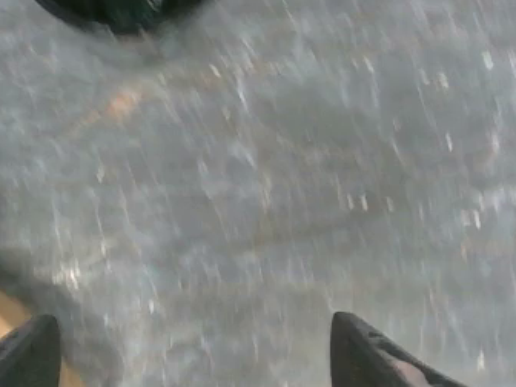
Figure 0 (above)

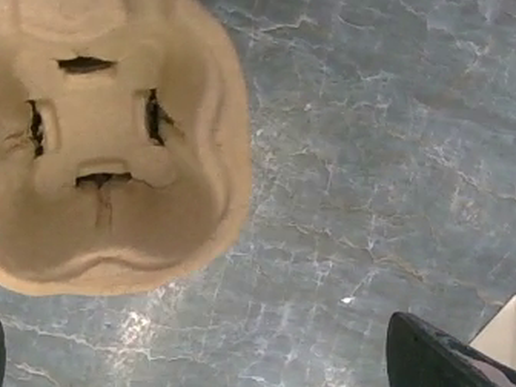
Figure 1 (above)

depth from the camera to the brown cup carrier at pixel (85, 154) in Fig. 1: 25.9 centimeters
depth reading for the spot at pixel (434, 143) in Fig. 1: 33.4 centimeters
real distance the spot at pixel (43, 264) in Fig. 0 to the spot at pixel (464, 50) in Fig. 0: 24.6 centimeters
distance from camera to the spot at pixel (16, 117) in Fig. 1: 23.8 centimeters
